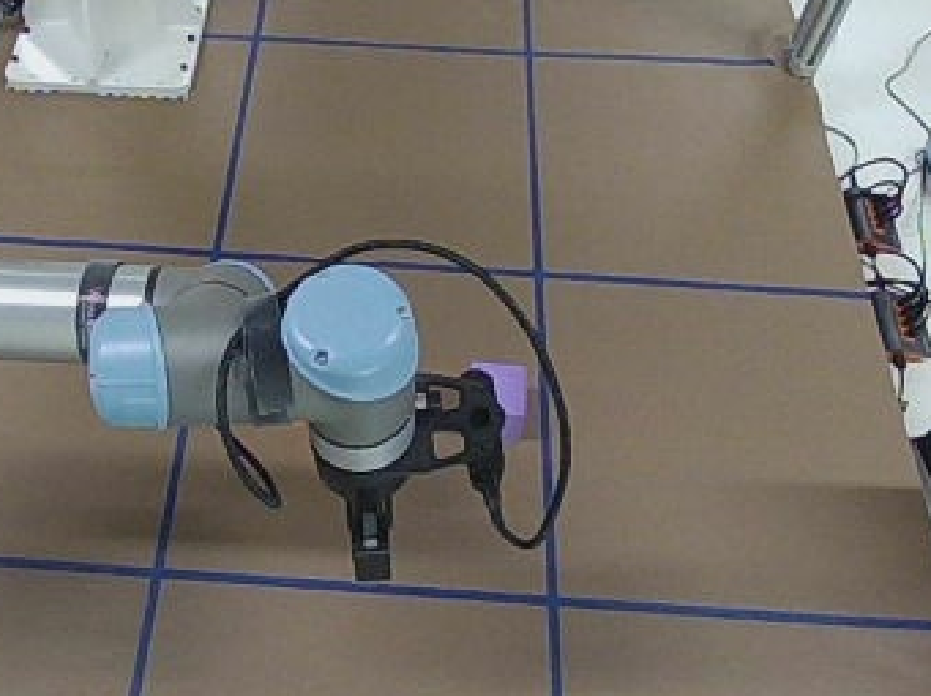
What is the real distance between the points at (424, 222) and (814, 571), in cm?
58.8
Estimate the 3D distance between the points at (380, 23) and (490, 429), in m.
0.943
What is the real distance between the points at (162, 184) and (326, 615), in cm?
60.0
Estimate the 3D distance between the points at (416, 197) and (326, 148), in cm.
14.4
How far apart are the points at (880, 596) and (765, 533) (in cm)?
11.8
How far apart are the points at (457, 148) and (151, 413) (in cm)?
84.5
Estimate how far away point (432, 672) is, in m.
0.963
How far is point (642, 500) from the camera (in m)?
1.066
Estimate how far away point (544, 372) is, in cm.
115.3
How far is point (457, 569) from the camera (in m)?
1.024
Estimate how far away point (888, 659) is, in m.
0.968
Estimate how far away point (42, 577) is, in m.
1.015
